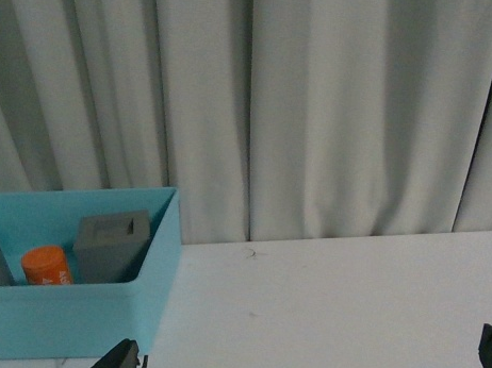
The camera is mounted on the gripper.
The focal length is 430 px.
the orange cylinder fingertip range (inches) = 18
